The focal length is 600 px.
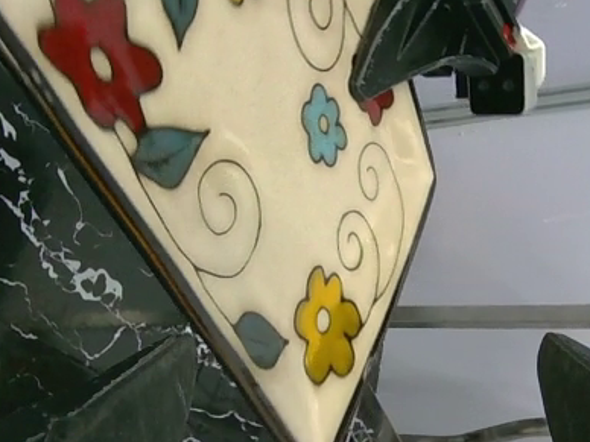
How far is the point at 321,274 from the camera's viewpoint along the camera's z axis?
23.8 centimetres

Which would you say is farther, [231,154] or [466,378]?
[466,378]

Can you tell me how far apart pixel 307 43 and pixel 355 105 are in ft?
0.138

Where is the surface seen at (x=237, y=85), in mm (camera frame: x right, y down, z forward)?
(-18, -45, 207)

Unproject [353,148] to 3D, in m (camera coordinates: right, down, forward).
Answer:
(0.027, -0.033, 0.273)

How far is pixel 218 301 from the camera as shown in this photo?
0.185 metres

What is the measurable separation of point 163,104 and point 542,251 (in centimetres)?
78.8

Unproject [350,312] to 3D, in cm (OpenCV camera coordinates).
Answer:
(2.4, 3.9, 25.1)

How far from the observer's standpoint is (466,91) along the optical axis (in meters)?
0.414

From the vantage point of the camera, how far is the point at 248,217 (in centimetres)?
20.3

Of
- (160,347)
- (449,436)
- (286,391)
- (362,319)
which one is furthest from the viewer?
(449,436)

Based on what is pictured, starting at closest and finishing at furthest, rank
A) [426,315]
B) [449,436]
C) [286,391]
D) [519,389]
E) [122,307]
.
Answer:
1. [286,391]
2. [122,307]
3. [426,315]
4. [449,436]
5. [519,389]

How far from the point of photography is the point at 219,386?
53.5cm

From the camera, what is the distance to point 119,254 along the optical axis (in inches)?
17.68

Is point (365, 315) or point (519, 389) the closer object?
point (365, 315)

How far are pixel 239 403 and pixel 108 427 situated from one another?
0.477m

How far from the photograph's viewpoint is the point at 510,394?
2.474 ft

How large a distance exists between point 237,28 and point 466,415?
2.275 feet

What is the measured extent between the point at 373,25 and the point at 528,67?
14.0 cm

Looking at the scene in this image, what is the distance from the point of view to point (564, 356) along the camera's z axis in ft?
0.396

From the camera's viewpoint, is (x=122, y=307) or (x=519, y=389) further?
(x=519, y=389)

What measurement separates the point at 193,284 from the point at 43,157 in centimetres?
26.5

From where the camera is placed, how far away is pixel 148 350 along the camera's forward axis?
0.442 ft
